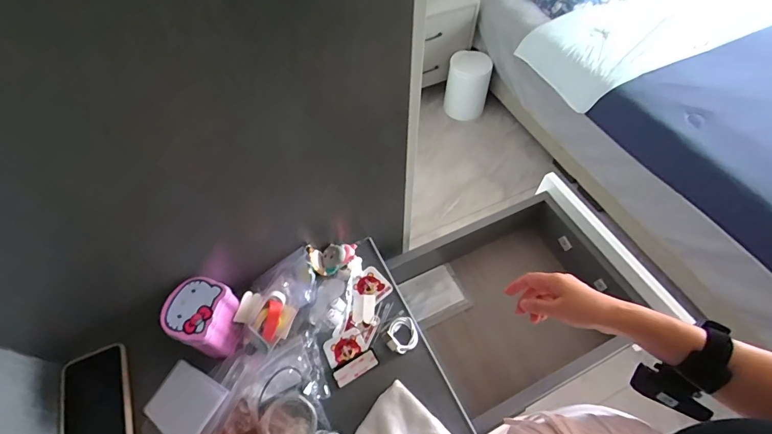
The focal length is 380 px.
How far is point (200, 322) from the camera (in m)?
0.476
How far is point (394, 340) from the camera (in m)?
0.534
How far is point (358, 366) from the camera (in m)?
0.521
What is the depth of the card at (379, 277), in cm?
59.5
